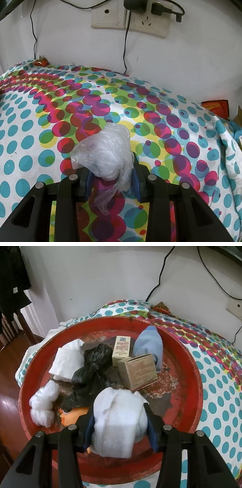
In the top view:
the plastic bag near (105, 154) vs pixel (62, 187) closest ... pixel (62, 187)
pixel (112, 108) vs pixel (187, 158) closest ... pixel (187, 158)
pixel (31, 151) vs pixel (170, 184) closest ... pixel (170, 184)
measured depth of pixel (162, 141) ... 14.8 cm
